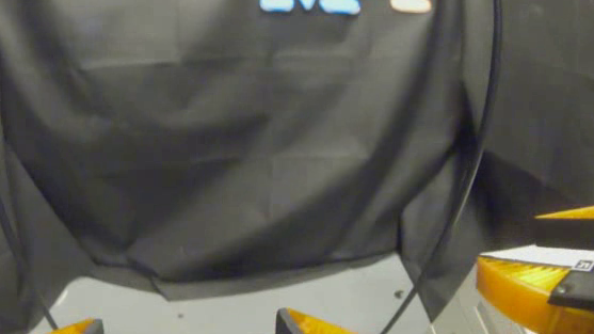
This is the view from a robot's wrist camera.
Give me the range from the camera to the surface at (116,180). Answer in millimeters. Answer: 1026
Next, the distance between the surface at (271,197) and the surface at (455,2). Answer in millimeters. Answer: 1063
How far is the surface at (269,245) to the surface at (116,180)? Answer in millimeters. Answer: 629
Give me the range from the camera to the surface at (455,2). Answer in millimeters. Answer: 1039
